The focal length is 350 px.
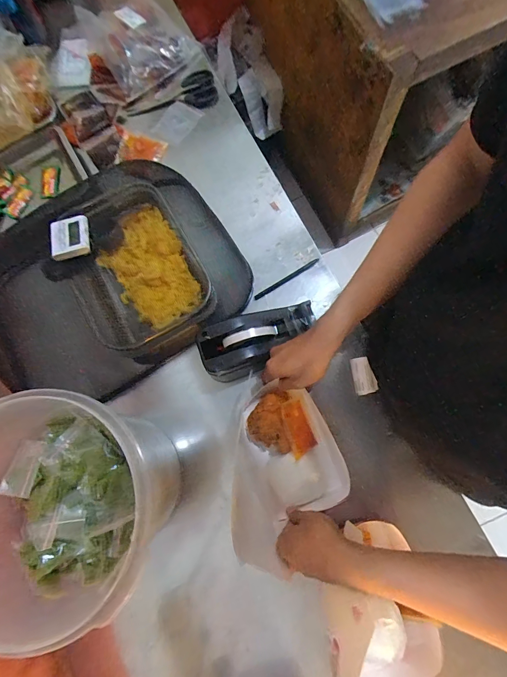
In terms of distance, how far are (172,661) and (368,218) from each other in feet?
4.71

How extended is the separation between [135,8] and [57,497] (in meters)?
0.87

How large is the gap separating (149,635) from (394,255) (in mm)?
915

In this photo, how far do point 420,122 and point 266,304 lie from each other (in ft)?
3.12

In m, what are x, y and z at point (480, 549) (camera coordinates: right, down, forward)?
(0.324, 0.301, 0.501)

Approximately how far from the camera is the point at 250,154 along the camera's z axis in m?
0.71

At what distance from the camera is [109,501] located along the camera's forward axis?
47.4 centimetres

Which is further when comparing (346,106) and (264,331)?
(346,106)

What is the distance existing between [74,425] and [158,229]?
0.35 metres

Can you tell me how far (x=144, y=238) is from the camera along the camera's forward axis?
2.086 feet

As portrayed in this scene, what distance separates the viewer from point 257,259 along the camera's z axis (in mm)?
651

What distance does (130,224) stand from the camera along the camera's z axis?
65.9 centimetres

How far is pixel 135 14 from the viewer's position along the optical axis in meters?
0.67

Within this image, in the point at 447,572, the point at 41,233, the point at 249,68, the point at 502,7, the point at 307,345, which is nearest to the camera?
the point at 447,572

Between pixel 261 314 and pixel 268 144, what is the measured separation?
1.02 meters

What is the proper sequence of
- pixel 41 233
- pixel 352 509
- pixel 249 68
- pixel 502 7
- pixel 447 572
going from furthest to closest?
pixel 249 68, pixel 502 7, pixel 41 233, pixel 352 509, pixel 447 572

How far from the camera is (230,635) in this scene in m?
0.88

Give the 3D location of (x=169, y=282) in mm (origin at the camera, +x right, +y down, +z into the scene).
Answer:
(-149, -99, 624)

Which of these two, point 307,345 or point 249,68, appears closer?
point 307,345

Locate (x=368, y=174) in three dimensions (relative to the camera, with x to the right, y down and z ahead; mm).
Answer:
(339, -484, 1034)

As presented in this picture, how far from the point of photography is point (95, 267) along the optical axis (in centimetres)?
64.0

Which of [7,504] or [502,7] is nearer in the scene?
[7,504]

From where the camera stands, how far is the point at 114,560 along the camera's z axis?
44.3 cm
